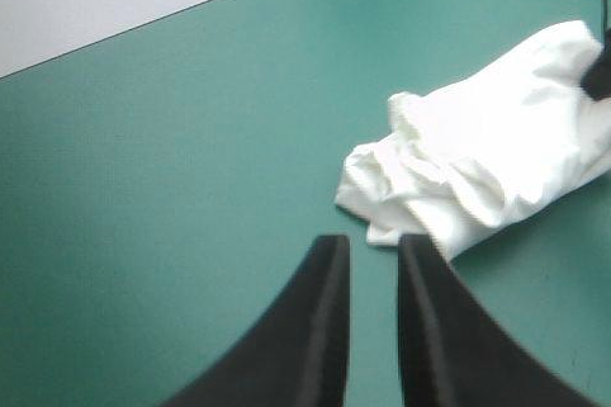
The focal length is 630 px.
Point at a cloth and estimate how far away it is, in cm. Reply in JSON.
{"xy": [477, 154], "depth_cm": 51.4}
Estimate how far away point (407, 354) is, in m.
0.102
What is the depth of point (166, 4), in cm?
178.4
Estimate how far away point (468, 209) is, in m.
0.491
